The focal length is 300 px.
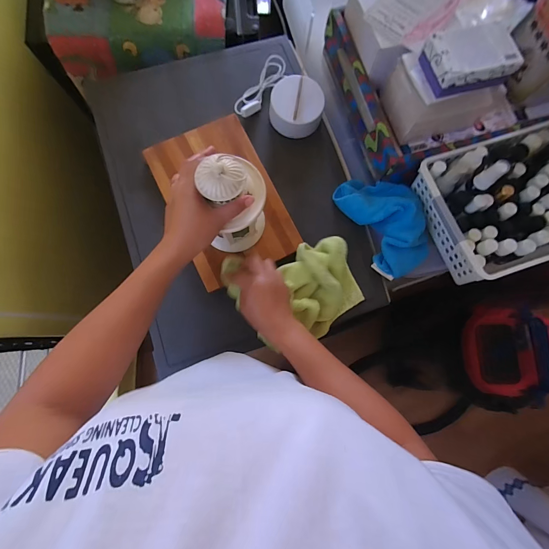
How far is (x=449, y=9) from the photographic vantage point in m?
0.466

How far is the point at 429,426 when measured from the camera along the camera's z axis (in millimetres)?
1249

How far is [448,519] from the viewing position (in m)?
0.176

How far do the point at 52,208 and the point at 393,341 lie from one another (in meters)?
1.325

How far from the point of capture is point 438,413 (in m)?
1.215

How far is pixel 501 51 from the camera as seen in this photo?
0.404m

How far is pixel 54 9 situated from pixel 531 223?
2.985ft

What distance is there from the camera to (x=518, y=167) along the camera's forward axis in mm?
487

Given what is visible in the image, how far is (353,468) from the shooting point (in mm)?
192

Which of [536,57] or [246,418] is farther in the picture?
[536,57]

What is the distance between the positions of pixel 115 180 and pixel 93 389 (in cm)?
37.2

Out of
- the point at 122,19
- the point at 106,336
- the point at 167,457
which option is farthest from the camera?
the point at 122,19

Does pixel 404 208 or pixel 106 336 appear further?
pixel 404 208

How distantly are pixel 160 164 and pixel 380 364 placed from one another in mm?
1234

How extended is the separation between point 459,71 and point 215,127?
0.374 metres

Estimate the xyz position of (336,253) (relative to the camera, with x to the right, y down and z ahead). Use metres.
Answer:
(0.098, -0.033, 0.485)

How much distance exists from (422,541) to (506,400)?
2.548 ft

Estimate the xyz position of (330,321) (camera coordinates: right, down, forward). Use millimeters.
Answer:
(90, 76, 491)

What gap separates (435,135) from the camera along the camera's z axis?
51.0 cm

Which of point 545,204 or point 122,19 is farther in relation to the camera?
point 122,19

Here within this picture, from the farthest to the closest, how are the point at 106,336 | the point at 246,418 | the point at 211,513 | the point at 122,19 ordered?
the point at 122,19, the point at 106,336, the point at 246,418, the point at 211,513

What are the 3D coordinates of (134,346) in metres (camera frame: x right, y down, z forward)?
(-0.157, 0.081, 0.341)

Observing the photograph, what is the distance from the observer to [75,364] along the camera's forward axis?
0.975 ft
